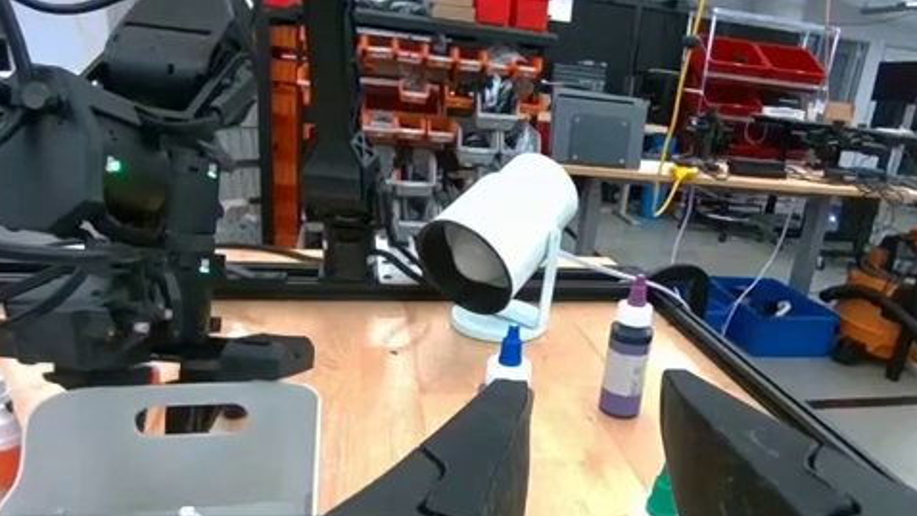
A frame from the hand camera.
Image-frame vertical shift to point the gripper at the orange bottle ... down
the orange bottle L/R of the jaws ... left
the orange bottle depth from viewpoint ... 0.356 meters
